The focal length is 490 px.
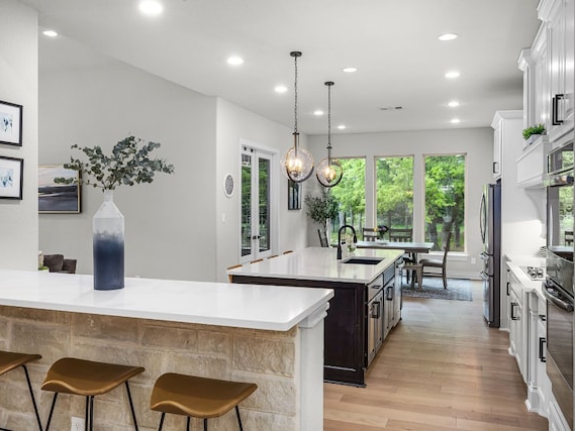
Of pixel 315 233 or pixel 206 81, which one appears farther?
pixel 315 233

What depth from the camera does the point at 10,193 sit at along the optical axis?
3074 millimetres

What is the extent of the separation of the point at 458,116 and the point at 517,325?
15.2 ft

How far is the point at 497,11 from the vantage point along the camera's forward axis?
348 cm

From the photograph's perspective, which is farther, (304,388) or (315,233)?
(315,233)

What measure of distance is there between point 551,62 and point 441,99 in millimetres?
3482

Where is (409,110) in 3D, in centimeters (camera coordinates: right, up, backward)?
(182, 156, -727)

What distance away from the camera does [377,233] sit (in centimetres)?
914

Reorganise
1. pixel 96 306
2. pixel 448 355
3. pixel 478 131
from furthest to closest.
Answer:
pixel 478 131 > pixel 448 355 > pixel 96 306

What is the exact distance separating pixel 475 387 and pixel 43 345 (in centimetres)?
306

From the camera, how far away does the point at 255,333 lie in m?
1.93

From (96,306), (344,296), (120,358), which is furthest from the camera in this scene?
(344,296)

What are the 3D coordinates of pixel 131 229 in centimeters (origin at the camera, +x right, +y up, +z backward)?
(-209, -19, -651)

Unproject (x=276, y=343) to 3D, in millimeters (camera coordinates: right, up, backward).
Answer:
(-44, -500, -1899)

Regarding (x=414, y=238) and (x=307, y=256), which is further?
(x=414, y=238)

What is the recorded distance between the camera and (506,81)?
216 inches

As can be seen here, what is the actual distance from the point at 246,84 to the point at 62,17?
2379 millimetres

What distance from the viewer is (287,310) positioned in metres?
1.76

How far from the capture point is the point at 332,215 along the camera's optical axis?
9.84 metres

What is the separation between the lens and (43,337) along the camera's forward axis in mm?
2279

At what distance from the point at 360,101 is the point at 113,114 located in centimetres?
332

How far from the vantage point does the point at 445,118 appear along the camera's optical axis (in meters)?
8.01

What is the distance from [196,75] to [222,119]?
121 cm
